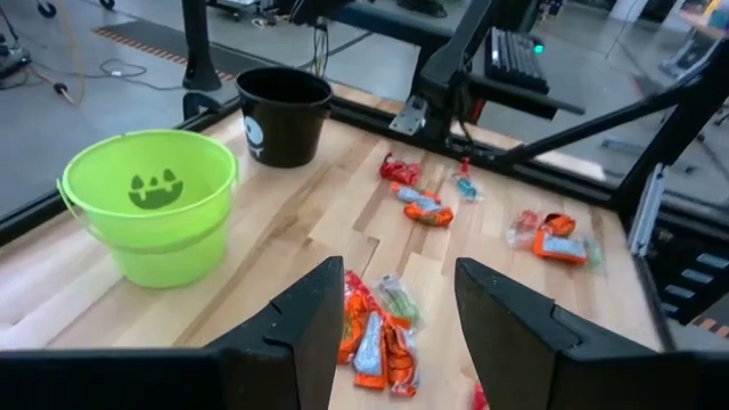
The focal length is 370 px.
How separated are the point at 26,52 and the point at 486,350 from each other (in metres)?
3.55

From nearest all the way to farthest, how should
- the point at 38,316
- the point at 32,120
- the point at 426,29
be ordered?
the point at 38,316, the point at 426,29, the point at 32,120

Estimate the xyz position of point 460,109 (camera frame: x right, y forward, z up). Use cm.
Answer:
(16.5, 65.3, 17.5)

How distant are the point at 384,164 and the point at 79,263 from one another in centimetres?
43.0

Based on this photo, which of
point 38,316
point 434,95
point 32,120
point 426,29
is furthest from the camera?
point 32,120

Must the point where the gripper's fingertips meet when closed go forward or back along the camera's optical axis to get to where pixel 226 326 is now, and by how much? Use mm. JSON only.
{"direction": "forward", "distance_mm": 256}

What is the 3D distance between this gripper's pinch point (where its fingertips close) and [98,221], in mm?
302

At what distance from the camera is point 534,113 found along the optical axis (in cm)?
91.7

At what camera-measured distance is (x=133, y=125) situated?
2103 millimetres

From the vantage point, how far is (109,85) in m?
2.41

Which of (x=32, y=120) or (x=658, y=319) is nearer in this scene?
(x=658, y=319)

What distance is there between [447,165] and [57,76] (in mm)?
2864

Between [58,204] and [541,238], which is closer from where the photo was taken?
[58,204]

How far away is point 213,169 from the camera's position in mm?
422

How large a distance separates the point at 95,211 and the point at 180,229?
64 mm

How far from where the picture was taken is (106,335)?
0.34 meters

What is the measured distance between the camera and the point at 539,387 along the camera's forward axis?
6.4 centimetres

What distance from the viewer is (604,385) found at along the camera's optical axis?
49mm

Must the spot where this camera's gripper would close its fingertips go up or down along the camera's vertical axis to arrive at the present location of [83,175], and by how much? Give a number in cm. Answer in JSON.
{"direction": "up", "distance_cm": 5.0}

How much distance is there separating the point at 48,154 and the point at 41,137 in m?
0.18

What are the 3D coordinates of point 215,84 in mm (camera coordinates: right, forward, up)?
(-1090, 2635, 887)

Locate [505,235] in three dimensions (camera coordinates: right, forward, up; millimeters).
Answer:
(206, 553, -40)

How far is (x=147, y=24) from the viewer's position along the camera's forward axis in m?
3.36

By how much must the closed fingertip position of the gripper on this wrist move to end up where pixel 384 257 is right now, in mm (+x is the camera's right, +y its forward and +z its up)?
(11, 365, -44)

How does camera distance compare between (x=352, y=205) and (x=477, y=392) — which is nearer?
(x=477, y=392)

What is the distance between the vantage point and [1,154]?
5.702 ft

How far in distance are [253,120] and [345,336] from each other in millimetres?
338
